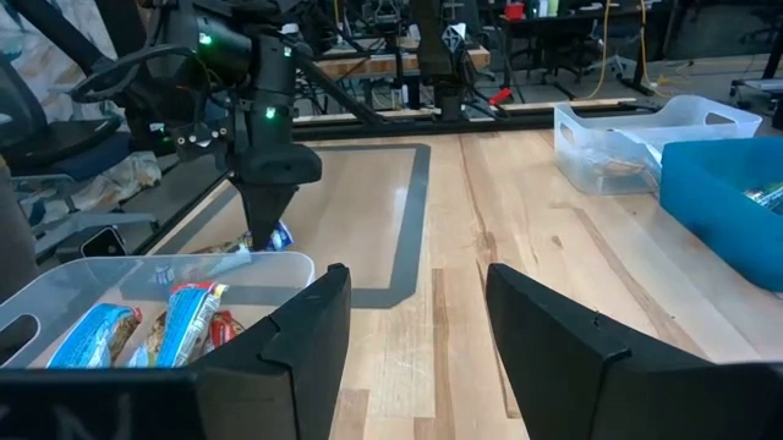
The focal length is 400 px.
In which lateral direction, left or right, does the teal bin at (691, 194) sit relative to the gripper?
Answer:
Right, I think.
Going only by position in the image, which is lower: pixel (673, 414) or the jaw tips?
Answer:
In the image, pixel (673, 414) appears lower than the jaw tips.
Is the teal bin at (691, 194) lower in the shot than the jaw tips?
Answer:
No.
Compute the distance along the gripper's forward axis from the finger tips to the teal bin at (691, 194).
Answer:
About 27.4 centimetres, forward only.
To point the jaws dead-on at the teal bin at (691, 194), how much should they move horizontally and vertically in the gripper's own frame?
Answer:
It's 28.5 centimetres right and 5.8 centimetres down in the gripper's frame.
